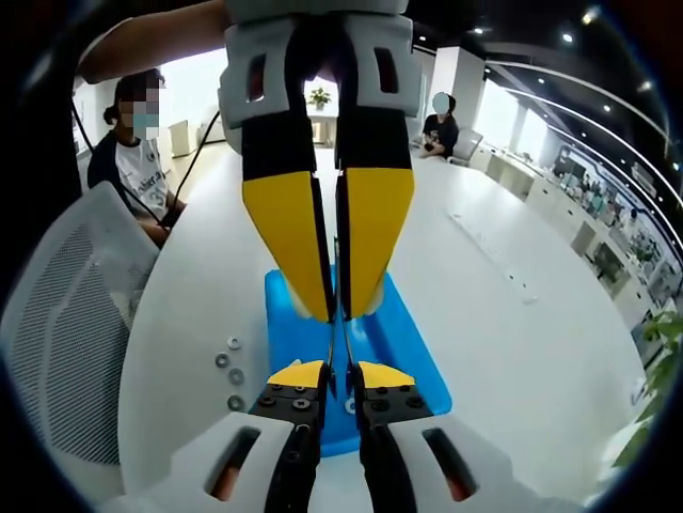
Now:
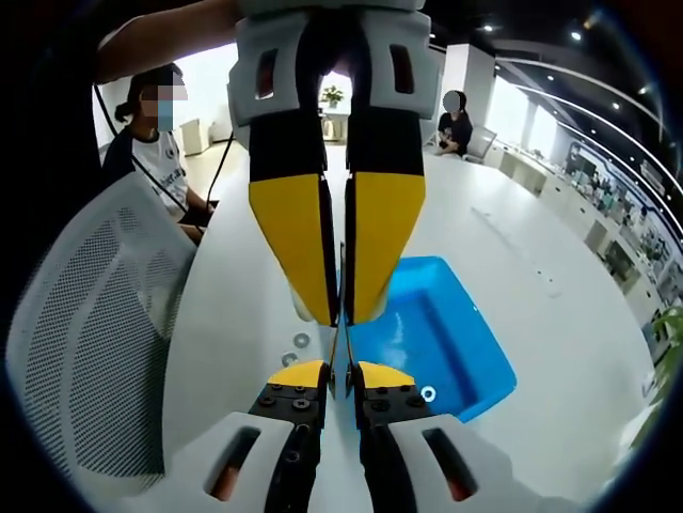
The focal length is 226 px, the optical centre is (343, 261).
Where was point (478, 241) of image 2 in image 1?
[445, 243]
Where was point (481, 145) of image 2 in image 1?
[468, 148]
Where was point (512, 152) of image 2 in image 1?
[499, 154]
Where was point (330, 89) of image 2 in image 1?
[317, 91]
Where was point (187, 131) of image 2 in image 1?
[175, 133]
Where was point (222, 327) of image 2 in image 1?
[173, 326]
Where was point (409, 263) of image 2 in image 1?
hidden
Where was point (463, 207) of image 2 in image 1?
[434, 209]
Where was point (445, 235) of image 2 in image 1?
[408, 238]
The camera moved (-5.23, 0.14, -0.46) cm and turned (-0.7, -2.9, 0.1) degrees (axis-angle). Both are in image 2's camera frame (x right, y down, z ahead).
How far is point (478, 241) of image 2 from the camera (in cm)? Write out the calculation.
Match in image 1: (445, 243)
Lens distortion: too large to triangulate
Depth ≈ 37.2 cm
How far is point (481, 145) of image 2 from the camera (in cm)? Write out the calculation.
Match in image 1: (468, 148)
Lens distortion: too large to triangulate
Depth ≈ 172.2 cm
